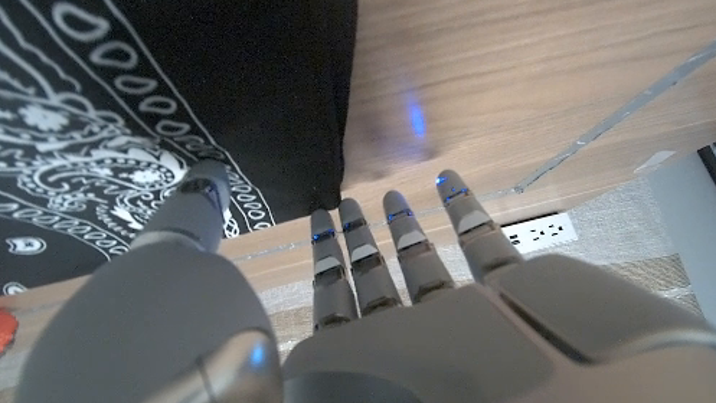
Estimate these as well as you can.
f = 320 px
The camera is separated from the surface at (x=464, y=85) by 6 in.
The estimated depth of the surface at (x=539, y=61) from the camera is 6 in.
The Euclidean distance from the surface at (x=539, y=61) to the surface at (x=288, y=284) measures 20 in.
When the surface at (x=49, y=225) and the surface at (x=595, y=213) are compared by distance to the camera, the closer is the surface at (x=49, y=225).
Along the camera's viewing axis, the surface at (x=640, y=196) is 25 in out.
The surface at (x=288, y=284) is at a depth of 22 in.
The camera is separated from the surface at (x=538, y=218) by 23 in.
